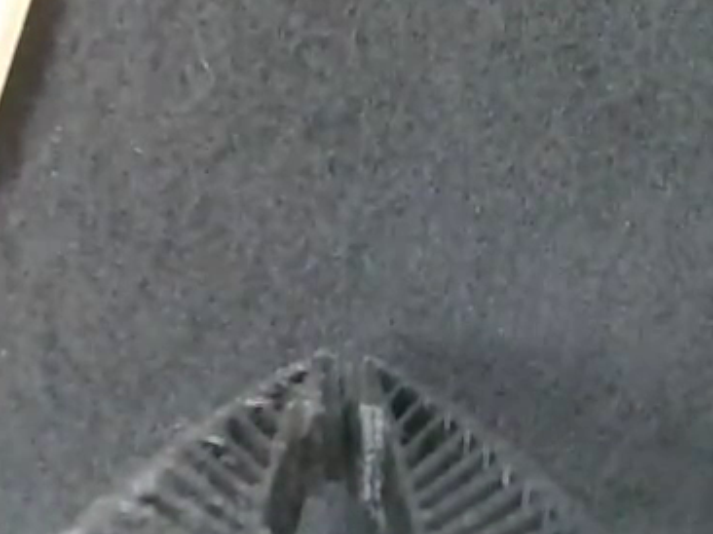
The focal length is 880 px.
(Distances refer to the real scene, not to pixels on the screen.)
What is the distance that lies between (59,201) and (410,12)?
7.0cm

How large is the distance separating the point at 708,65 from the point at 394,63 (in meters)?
0.056

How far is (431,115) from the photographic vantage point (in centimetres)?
15.5

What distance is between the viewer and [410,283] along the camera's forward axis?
154 millimetres

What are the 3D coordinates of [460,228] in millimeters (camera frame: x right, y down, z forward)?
(18, -7, 154)

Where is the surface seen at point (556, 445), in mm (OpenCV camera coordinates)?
(34, 31, 151)

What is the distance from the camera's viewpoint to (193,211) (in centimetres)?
15.5

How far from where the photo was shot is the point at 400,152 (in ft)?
0.509

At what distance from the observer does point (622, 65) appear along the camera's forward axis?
15.5 cm

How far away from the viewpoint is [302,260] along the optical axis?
15.4 cm

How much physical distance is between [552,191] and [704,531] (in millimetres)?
63

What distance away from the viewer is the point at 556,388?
15.2cm

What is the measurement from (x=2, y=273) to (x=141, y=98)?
38 millimetres

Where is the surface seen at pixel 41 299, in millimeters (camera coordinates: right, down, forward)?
(-54, 5, 155)

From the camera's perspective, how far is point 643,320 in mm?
152

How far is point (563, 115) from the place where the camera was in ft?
0.508

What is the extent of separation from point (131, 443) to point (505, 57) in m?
0.093

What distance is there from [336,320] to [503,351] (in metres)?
0.030
